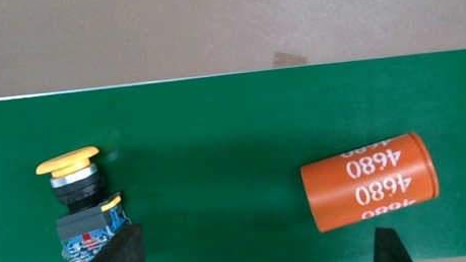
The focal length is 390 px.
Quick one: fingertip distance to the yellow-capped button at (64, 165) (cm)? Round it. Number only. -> 18
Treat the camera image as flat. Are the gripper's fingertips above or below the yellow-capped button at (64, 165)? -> below
